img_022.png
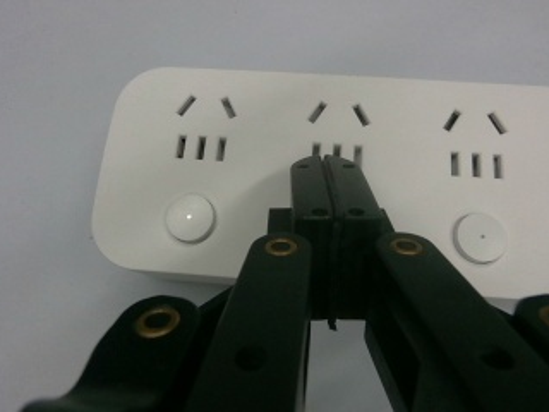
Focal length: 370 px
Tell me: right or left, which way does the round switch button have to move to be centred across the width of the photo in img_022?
right
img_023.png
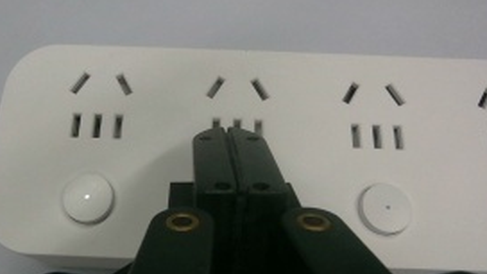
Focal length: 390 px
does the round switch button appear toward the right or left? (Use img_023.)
left
